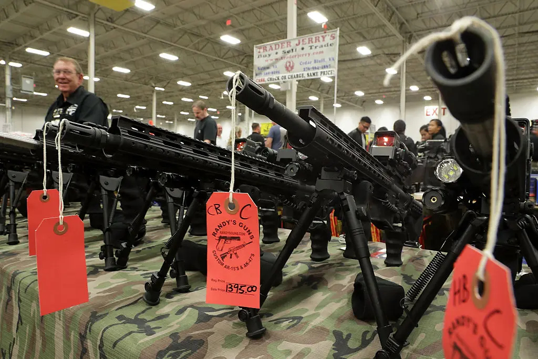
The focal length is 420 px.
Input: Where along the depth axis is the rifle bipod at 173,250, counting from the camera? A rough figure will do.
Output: around 56 cm
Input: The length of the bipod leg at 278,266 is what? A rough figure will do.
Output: around 19 cm
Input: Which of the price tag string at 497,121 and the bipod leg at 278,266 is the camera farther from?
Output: the bipod leg
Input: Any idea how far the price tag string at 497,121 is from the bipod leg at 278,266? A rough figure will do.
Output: around 33 cm
